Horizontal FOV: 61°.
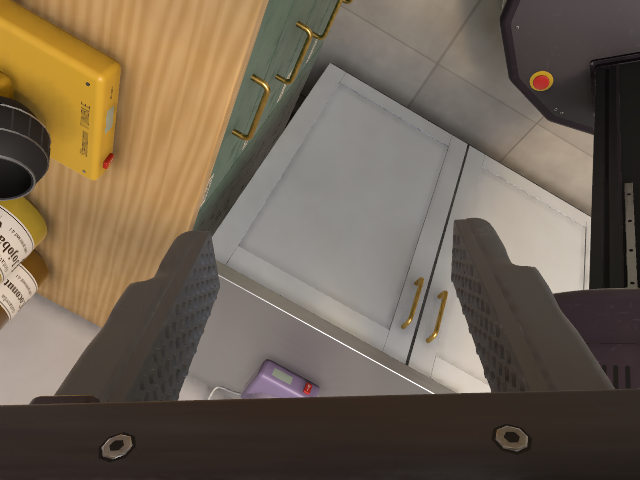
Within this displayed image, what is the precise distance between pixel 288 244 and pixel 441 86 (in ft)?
2.447

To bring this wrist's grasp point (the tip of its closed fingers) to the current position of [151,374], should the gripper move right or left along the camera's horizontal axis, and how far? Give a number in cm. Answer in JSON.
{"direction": "left", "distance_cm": 3.8}

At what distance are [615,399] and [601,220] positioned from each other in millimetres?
820

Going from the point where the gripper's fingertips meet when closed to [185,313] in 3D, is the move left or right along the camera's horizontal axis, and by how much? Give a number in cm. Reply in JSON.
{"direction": "left", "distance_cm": 3.7}

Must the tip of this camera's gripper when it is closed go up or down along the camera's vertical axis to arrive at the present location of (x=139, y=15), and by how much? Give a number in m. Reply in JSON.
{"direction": "up", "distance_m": 0.278}

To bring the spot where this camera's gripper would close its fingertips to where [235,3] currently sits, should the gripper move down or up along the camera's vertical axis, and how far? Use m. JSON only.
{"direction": "up", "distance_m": 0.268}

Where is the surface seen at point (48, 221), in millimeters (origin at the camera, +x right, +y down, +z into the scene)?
(-545, -37, 1089)

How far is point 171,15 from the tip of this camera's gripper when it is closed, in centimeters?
58.1

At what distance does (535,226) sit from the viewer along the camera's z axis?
1.467 metres

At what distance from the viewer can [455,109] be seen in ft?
5.222

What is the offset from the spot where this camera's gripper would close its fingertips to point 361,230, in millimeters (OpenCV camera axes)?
(90, -26, 1062)

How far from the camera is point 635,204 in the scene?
79.8cm

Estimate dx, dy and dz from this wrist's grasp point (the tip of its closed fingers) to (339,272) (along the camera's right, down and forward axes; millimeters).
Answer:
(37, 64, 974)

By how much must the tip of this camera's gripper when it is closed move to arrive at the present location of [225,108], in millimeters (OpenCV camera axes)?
(-129, -179, 555)

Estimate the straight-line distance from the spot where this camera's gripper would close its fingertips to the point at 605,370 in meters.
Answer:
0.353

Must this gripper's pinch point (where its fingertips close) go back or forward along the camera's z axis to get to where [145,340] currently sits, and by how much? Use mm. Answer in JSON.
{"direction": "back", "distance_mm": 50}

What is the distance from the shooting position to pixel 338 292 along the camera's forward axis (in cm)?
111.0

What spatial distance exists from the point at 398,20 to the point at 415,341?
87.6 centimetres

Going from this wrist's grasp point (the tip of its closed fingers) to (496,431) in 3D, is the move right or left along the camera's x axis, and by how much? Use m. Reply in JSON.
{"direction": "right", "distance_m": 0.019}

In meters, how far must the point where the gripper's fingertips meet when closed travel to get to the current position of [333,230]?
1.032
